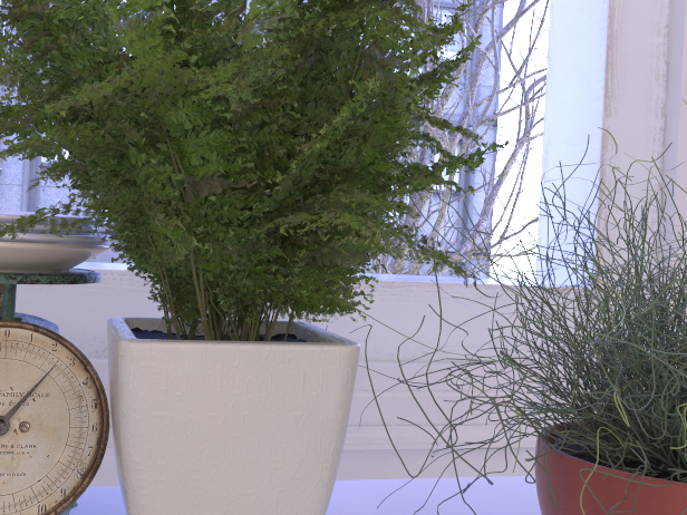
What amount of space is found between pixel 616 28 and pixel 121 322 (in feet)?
3.18

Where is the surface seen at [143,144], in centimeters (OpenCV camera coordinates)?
(-13, -7, 64)

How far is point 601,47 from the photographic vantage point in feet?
4.72

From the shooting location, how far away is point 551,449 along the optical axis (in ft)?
2.08

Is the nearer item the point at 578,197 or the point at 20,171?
the point at 578,197

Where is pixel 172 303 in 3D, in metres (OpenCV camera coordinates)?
(-0.12, 0.03, 0.68)

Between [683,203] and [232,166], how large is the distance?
97 centimetres

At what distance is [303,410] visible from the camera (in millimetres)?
669

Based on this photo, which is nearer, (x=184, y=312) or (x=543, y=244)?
(x=184, y=312)

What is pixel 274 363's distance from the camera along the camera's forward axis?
66cm

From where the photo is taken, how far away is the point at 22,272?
0.75 metres

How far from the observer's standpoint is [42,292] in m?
1.22

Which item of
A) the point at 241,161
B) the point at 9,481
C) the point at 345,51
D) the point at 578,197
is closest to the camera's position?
the point at 241,161

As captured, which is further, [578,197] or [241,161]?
[578,197]

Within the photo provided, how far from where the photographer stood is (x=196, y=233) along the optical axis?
2.05 ft

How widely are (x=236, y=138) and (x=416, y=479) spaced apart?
51 centimetres

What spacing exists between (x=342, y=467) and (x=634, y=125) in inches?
25.6

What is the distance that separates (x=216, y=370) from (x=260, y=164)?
0.14m

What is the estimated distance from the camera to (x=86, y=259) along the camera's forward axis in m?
0.79

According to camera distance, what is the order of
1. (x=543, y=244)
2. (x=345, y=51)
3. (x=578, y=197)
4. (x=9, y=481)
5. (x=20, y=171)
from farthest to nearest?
(x=20, y=171)
(x=543, y=244)
(x=578, y=197)
(x=9, y=481)
(x=345, y=51)

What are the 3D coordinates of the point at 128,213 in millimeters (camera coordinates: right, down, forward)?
(-141, -29, 649)

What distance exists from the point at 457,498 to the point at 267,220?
41 centimetres

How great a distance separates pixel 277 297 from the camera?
0.70 meters
